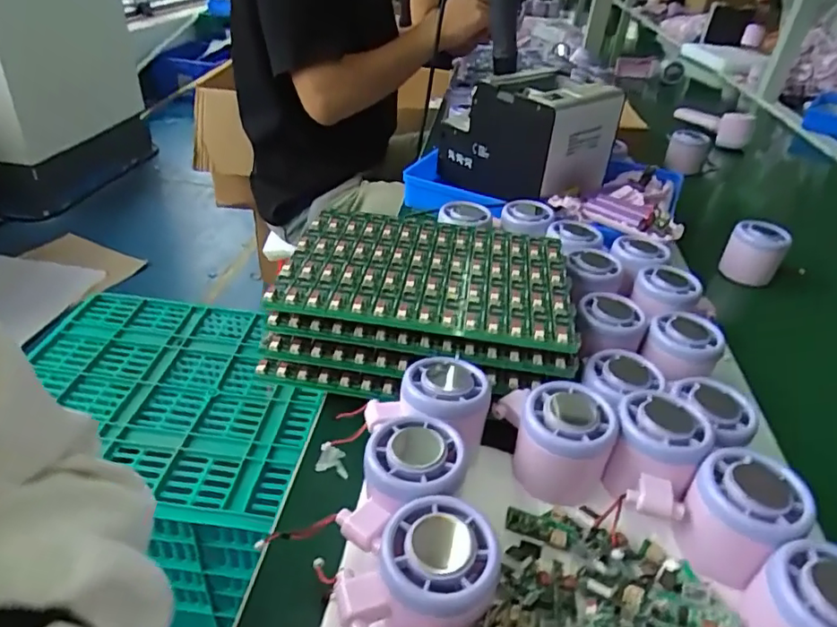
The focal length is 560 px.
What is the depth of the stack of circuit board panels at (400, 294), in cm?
45.9
